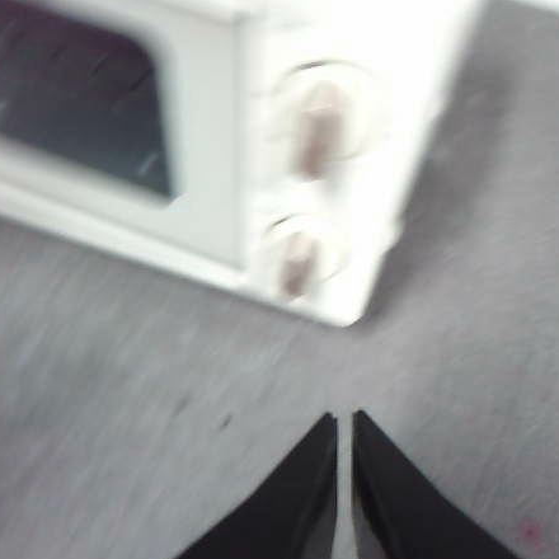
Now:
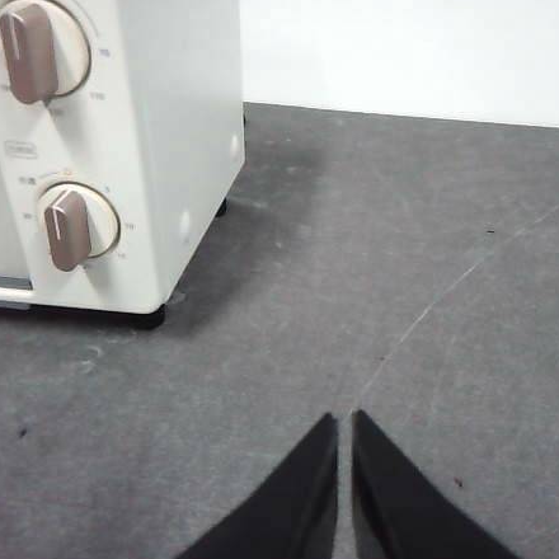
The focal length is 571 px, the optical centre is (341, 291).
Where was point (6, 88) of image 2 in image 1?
[272, 140]
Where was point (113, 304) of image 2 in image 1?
[313, 310]
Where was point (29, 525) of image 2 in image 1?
hidden
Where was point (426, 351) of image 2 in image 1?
out of view
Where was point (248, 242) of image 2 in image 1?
[424, 210]
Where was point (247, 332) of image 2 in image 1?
[420, 337]
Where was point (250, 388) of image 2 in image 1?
[422, 409]
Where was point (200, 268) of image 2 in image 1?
hidden
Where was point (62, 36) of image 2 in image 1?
[349, 116]
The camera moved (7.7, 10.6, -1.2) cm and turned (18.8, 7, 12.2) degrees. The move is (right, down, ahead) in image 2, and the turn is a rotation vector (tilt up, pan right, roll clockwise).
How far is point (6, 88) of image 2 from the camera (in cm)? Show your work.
In image 1: (272, 140)
Lens distortion: small
Corrected for the turn = (272, 140) rotated by (-18.8, -7, -12.2) degrees = (192, 354)
Shift in y = 354 − 88 = 266 px
Pixels from centre = 354 − 291 = 63 px
Depth = (focal length × move down − pixels from centre × move ahead) / shift = (571 × 10.6 − 63 × (-1.2)) / 266 = (6052.6 − (-75.6)) / 266 = 6128.2 / 266 = 23.0 cm
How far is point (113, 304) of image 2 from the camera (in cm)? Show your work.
In image 1: (313, 310)
Lens distortion: small
Corrected for the turn = (313, 310) rotated by (-18.8, -7, -12.2) degrees = (264, 521)
Shift in y = 521 − 304 = 217 px
Pixels from centre = 521 − 291 = 230 px
Depth = (focal length × move down − pixels from centre × move ahead) / shift = (571 × 10.6 − 230 × (-1.2)) / 217 = (6052.6 − (-276)) / 217 = 6328.6 / 217 = 29.2 cm
